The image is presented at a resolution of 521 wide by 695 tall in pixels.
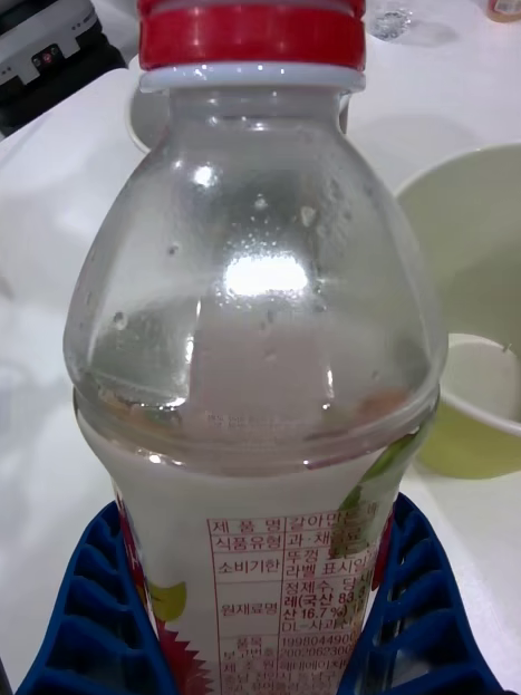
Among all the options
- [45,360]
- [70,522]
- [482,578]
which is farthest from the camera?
[45,360]

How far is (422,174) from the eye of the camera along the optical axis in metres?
0.291

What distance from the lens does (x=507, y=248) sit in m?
0.369

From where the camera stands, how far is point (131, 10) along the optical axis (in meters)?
2.318

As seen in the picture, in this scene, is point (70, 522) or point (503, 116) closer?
point (70, 522)

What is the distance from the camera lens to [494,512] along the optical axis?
400mm

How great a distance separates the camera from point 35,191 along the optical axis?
2.385 feet

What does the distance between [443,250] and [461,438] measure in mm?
167

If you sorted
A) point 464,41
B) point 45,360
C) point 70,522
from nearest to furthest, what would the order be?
point 70,522 → point 45,360 → point 464,41

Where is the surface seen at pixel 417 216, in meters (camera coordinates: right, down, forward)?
(0.115, -0.095, 0.321)

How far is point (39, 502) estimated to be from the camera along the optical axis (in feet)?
1.529

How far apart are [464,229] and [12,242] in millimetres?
642

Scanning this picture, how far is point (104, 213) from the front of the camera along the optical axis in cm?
67.5

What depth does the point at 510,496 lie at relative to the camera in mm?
404

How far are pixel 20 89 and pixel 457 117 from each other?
6.782 feet

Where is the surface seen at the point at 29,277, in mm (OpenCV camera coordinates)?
(-338, -103, 634)

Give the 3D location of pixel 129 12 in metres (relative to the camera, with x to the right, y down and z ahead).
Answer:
(-0.704, -1.808, 2.342)

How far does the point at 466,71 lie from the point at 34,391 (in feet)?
2.554

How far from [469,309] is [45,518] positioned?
48.9cm

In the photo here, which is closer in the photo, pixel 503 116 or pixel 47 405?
pixel 47 405

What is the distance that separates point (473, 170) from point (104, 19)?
2891mm

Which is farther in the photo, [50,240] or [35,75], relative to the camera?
[35,75]

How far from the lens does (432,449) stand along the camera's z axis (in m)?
0.357
